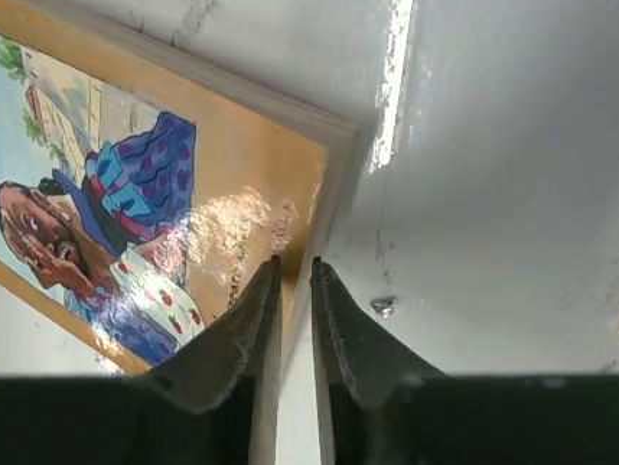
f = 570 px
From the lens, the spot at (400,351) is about 9.0 cm away.
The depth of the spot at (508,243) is 13.4 cm.
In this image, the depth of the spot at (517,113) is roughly 12.1 cm.
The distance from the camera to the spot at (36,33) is 16.0 cm.
